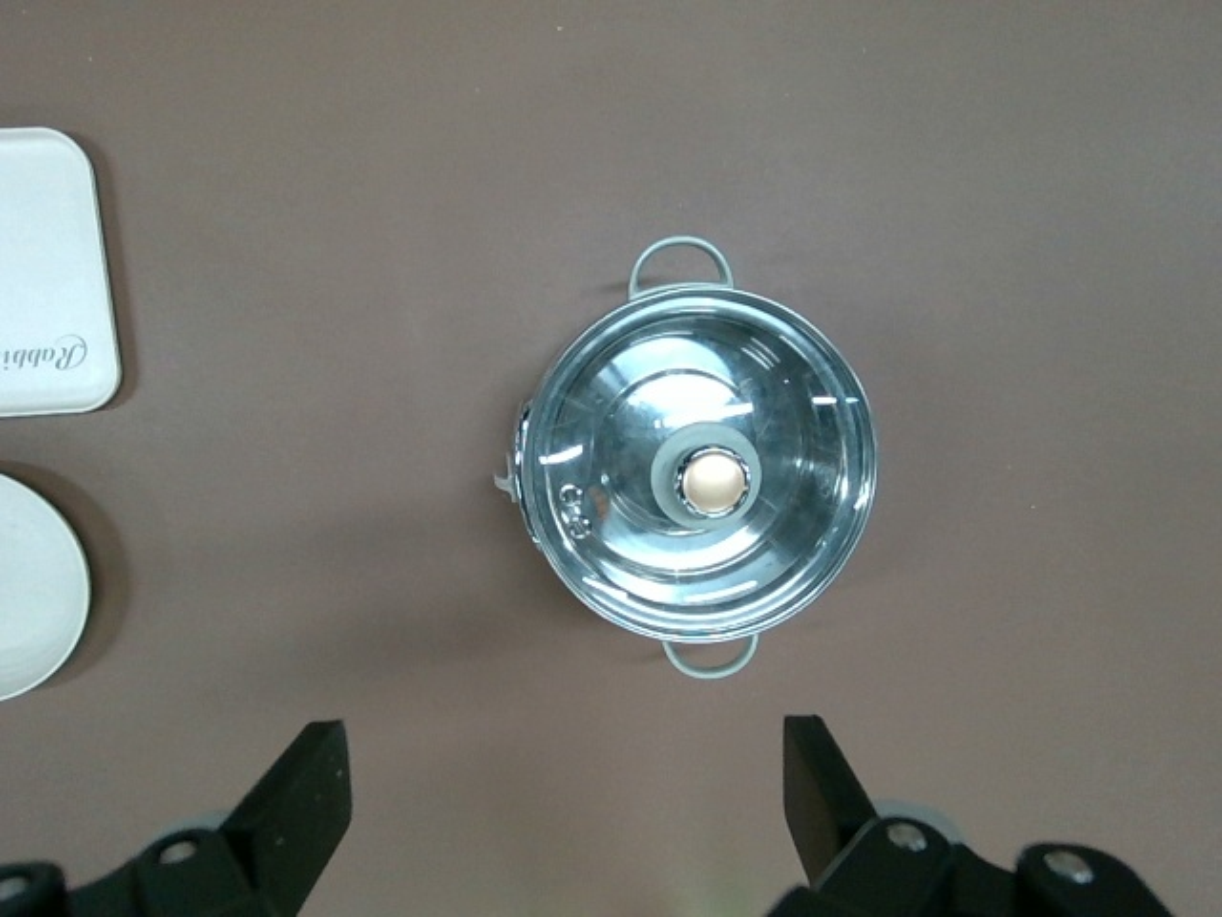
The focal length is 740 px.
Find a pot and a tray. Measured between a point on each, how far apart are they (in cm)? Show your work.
Pot: pixel (697, 478), depth ≈ 44.5 cm
Tray: pixel (48, 268), depth ≈ 58.5 cm
Difference in the image plane ≈ 52.9 cm
Depth difference = 58.5 - 44.5 = 14.0 cm
Straight-line distance = √(difference in the image plane² + depth difference²) = √(52.9² + 14.0²) = 54.7 cm
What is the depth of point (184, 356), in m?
0.60
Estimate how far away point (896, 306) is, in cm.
61.9
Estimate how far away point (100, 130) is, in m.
0.58
